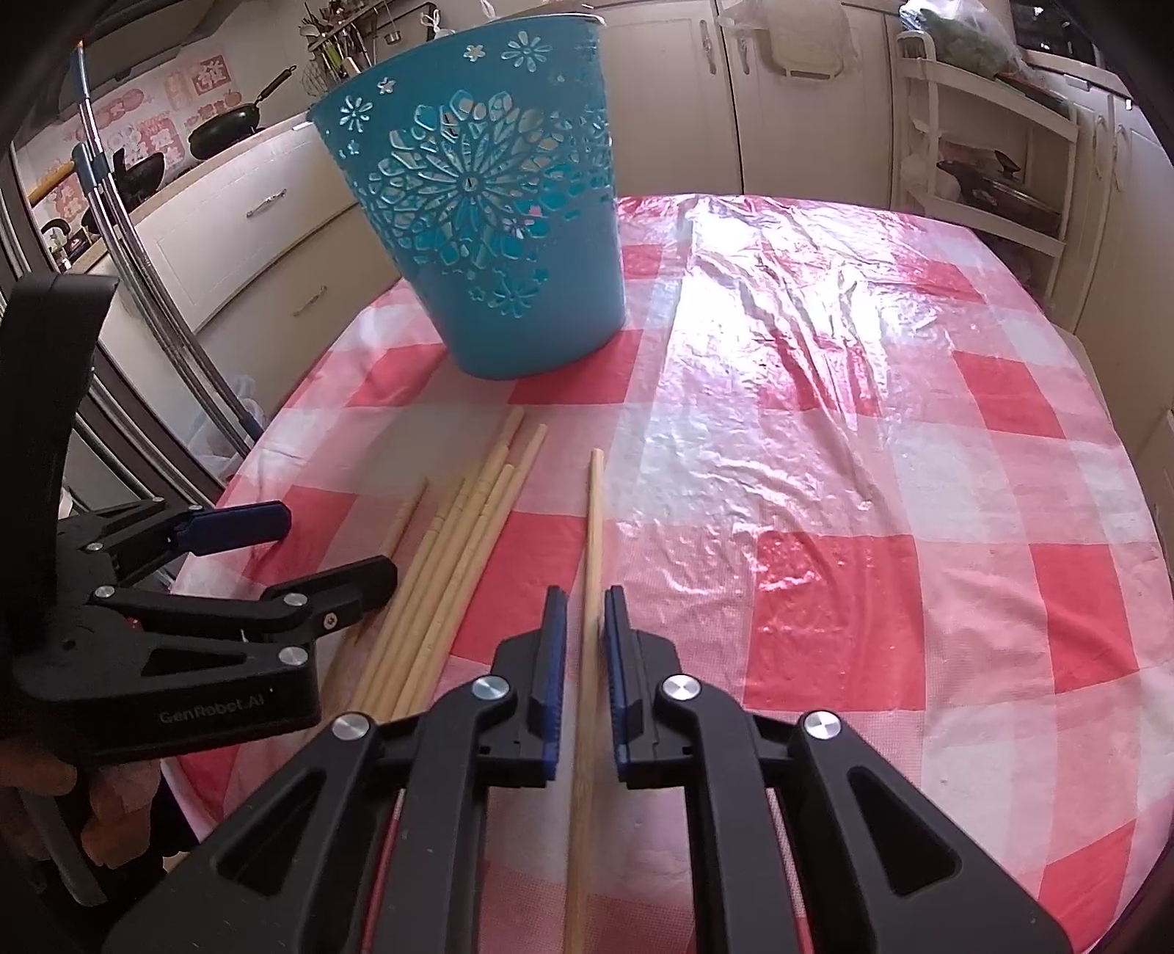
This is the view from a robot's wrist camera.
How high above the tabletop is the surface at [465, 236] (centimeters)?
7.6
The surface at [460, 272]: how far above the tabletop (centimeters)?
6.0
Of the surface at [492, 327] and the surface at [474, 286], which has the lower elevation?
surface at [492, 327]
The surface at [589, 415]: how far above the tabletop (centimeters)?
0.0
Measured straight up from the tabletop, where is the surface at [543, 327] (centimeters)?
2.3
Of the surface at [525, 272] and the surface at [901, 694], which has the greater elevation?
surface at [525, 272]
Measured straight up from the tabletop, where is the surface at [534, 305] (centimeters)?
3.6
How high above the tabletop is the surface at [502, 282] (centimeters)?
5.1
